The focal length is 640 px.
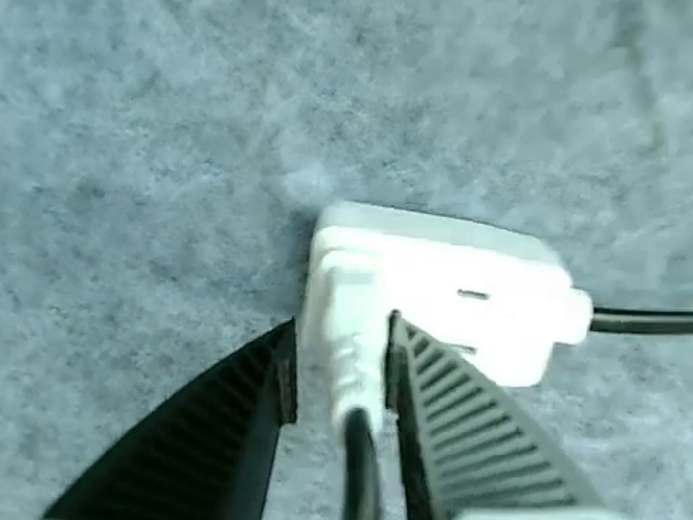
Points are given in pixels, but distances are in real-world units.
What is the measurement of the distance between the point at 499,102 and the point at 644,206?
3.1cm

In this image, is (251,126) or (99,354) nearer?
(251,126)

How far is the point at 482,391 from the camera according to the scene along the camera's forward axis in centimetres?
10.4

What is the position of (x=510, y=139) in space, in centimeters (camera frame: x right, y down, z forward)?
(2.7, -2.0, 10.7)

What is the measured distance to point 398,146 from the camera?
10.9 cm

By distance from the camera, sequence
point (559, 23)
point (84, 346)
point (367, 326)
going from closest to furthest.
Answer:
point (559, 23), point (367, 326), point (84, 346)

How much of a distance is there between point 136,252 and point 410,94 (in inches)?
2.48

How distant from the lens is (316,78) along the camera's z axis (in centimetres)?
10.5

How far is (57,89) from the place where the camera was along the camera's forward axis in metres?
0.11

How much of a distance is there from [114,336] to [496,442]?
8.7 cm

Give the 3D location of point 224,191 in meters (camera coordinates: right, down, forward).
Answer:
(-0.023, -0.013, 0.118)

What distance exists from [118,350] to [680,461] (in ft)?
0.41

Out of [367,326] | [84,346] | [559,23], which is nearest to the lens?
[559,23]

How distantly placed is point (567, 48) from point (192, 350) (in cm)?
9.5

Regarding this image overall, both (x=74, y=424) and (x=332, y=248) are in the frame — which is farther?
(x=74, y=424)

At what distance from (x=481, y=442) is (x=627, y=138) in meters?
0.05

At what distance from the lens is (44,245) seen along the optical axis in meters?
0.13

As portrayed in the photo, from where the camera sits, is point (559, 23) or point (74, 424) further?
point (74, 424)

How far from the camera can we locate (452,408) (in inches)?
3.93

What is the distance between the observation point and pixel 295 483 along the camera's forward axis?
0.16 metres

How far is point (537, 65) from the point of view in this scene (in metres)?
0.10

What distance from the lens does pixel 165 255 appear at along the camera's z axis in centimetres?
12.7

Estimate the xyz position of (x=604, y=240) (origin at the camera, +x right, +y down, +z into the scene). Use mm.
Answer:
(46, -4, 115)
